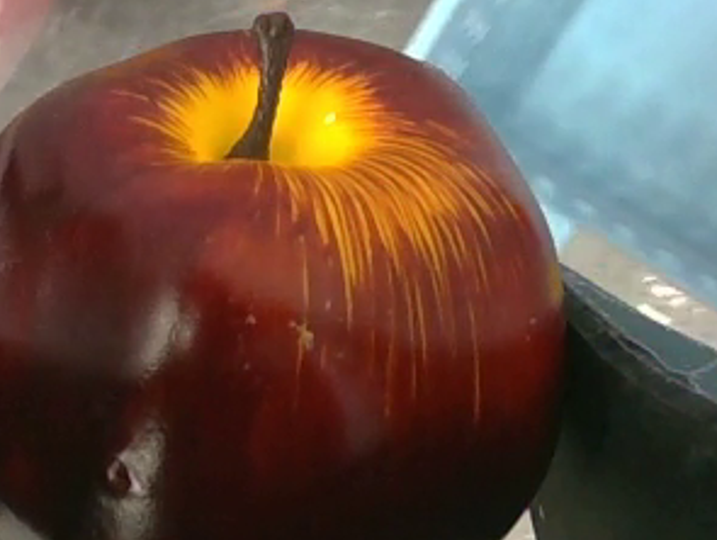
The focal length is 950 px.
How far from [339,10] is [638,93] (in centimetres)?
11.1

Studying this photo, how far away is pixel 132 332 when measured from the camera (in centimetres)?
8.6

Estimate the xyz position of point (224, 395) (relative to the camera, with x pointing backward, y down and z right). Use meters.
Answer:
(-0.085, 0.011, -0.012)

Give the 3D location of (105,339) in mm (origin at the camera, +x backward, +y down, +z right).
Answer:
(-87, 6, -23)

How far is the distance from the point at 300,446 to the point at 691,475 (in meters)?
0.034

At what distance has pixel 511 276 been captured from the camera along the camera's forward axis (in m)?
0.101

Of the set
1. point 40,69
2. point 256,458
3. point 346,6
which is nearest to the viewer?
point 256,458

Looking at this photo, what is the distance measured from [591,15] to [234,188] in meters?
0.270

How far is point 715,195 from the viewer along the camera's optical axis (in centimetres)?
33.3

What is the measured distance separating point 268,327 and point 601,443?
0.095 ft

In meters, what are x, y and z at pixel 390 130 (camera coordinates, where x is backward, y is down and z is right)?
(-0.109, -0.016, 0.004)

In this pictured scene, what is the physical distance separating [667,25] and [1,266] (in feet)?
0.938

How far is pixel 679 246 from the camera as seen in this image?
33.6cm

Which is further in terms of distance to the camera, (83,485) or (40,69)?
(40,69)

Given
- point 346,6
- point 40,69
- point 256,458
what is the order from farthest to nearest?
1. point 40,69
2. point 346,6
3. point 256,458

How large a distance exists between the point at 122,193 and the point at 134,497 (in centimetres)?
2.9

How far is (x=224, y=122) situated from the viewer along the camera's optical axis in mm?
113

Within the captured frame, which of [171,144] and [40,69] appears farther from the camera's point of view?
[40,69]

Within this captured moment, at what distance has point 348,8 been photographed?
0.352 metres

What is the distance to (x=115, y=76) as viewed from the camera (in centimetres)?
11.1

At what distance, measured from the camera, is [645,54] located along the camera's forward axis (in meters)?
0.332

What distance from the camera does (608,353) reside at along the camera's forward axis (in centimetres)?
10.1
